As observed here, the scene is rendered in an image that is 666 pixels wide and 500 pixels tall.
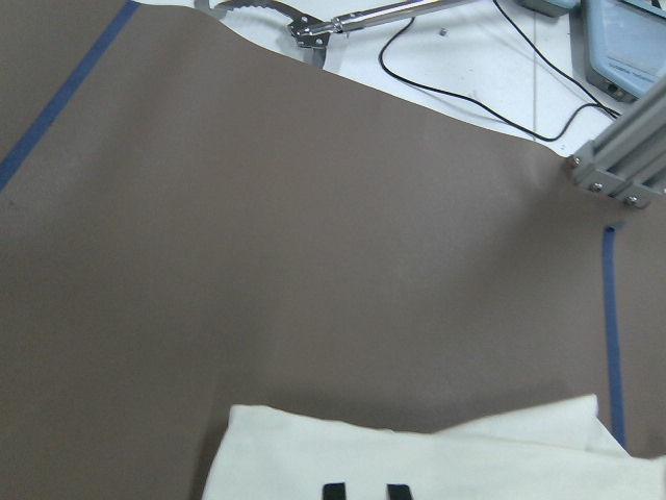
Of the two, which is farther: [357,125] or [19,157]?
[357,125]

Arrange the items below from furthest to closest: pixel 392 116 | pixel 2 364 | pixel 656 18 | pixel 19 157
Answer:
pixel 656 18
pixel 392 116
pixel 19 157
pixel 2 364

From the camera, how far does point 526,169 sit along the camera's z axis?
40.1 centimetres

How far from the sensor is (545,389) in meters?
0.32

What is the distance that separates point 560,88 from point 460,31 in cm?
15.4

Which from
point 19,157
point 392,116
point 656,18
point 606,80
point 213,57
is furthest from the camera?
point 656,18

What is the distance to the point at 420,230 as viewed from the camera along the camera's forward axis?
0.34m

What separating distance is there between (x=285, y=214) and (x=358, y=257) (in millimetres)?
55

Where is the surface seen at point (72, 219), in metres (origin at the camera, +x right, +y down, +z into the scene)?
(-0.148, -0.019, 0.273)

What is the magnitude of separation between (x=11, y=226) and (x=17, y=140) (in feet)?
0.19

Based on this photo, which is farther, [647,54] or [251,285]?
[647,54]

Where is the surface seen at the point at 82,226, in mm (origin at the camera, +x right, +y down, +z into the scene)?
(-142, -15, 273)

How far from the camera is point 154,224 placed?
28.6 cm

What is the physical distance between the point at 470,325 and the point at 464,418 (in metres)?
0.06

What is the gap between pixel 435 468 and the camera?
0.27m

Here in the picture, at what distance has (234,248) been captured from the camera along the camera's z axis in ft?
0.96

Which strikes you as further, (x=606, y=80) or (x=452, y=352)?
(x=606, y=80)

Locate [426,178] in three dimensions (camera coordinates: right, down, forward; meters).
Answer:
(0.070, -0.056, 0.365)

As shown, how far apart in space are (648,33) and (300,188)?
27.53 inches

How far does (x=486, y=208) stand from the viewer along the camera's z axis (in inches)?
14.52

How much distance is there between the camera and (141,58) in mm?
336

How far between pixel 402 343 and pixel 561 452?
0.391 feet

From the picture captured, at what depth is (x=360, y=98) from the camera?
382mm
